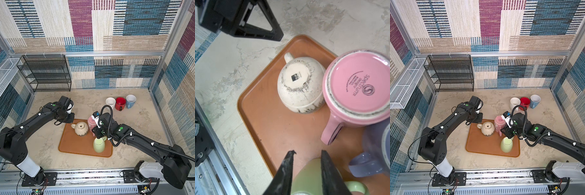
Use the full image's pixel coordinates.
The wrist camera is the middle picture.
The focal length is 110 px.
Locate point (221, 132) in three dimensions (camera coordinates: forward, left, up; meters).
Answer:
(0.345, 0.197, -0.092)

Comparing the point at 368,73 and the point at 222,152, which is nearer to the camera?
the point at 368,73

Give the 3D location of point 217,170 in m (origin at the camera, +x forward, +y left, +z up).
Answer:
(0.317, 0.190, -0.177)

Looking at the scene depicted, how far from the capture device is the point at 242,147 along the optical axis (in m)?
0.30

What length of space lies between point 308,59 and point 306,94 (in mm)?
59

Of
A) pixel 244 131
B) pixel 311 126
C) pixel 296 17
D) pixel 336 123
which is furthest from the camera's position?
pixel 296 17

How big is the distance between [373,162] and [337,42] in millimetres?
249

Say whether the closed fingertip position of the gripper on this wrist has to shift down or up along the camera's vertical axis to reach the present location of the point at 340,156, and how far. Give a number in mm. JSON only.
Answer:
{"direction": "down", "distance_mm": 56}

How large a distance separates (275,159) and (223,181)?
152mm

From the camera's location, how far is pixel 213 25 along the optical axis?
117mm

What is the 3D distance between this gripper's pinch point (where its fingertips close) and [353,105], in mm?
69

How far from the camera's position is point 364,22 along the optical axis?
9.75 inches

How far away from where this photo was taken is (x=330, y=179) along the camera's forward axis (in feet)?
0.20

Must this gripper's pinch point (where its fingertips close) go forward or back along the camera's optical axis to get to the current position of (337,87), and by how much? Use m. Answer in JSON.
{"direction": "forward", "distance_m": 0.028}

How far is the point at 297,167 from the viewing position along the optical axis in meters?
0.23

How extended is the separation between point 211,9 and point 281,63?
21.1 cm

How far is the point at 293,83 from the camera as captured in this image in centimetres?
17.7

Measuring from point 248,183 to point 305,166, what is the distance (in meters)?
0.16

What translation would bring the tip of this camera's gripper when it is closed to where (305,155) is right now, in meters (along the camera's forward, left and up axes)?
(0.133, -0.017, -0.064)

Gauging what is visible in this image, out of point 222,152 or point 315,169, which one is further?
point 222,152

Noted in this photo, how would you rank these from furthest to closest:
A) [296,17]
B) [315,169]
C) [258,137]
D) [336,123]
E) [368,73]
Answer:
[296,17]
[258,137]
[315,169]
[336,123]
[368,73]

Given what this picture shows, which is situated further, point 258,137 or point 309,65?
point 258,137

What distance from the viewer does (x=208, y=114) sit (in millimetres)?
389

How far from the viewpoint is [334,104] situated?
0.12 metres

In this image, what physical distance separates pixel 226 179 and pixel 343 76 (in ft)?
1.16

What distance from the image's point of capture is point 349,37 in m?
0.26

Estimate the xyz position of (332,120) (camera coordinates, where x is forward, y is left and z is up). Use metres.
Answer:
(0.136, -0.052, -0.028)
